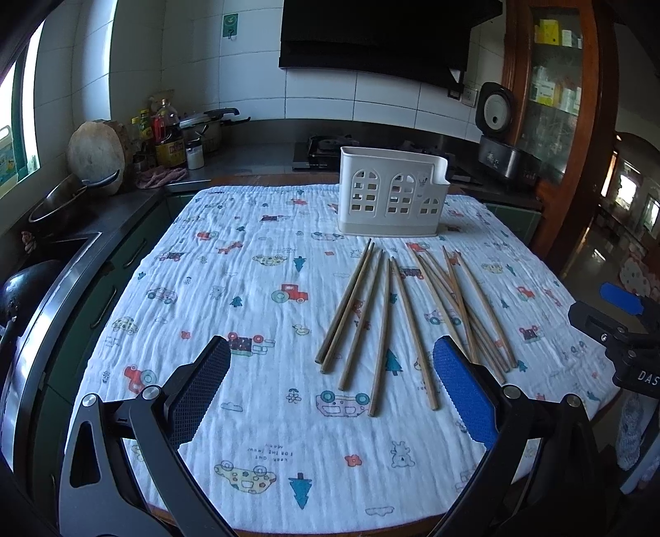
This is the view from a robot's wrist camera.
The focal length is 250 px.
What's the distance to point (430, 101) from the camera position? A rough figure will do. Answer in a sentence. It's 104 cm away.
Point (176, 298) is how far from the camera? A rough figure will do. Answer in a sentence. I'd say 30 cm.
Does point (387, 286) sit beyond the 22 cm mark from the camera? Yes.
So how far is point (370, 390) from point (456, 253)? A rough figure will do. Answer in a sentence. That's roughly 30 cm.
What depth would a depth sensor at the camera report for point (370, 390)? A rough figure will do. Tell me briefly. Somewhere near 22 cm.
Q: distance between point (176, 298) and point (430, 101)? A rough figure will do. Answer in a sentence. It comes to 137 cm.
Looking at this photo, is point (251, 200) or point (456, 253) farther from where the picture was taken? Answer in a sentence. Point (251, 200) is more distant.
